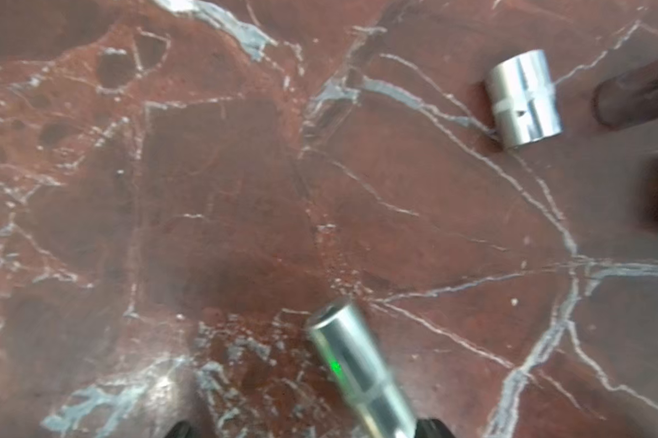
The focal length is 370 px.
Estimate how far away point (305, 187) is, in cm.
10.9
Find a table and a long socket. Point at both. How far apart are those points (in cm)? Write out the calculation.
Table: at (6, 193), depth ≈ 10.6 cm
Long socket: at (359, 383), depth ≈ 10.1 cm
Offset in the image plane ≈ 11.1 cm
Depth offset = 10.6 − 10.1 = 0.5 cm
Straight-line distance = √(offset in the image plane² + depth offset²) = √(11.1² + 0.5²) = 11.1 cm
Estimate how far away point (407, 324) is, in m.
0.11
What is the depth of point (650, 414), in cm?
10.9
